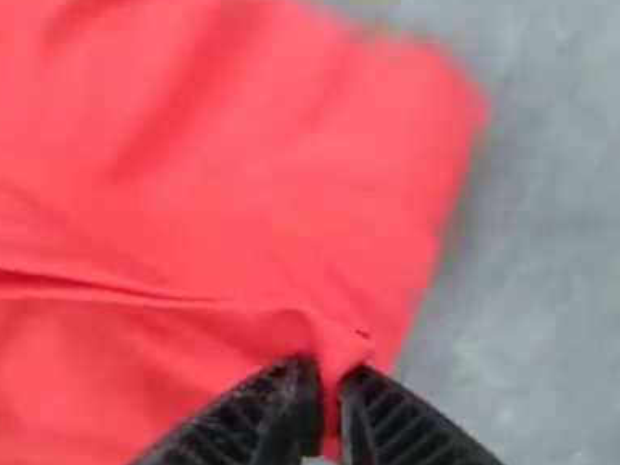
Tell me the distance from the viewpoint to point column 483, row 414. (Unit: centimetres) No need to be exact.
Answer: ~26 cm
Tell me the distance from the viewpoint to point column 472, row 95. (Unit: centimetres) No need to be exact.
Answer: ~25 cm
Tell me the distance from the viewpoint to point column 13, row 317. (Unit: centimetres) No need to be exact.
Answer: ~24 cm
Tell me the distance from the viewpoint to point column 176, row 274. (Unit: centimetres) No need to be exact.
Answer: ~24 cm
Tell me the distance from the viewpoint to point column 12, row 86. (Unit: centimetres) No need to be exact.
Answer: ~24 cm
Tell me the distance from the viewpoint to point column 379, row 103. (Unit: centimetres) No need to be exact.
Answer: ~24 cm
